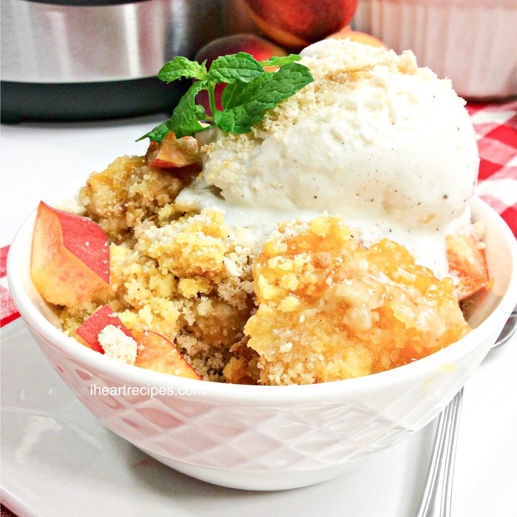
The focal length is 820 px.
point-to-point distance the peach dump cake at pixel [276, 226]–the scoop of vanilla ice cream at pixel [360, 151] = 2.9 centimeters.
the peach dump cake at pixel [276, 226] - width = 11.7 centimeters.
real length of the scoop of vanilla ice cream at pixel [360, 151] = 6.9 centimeters.
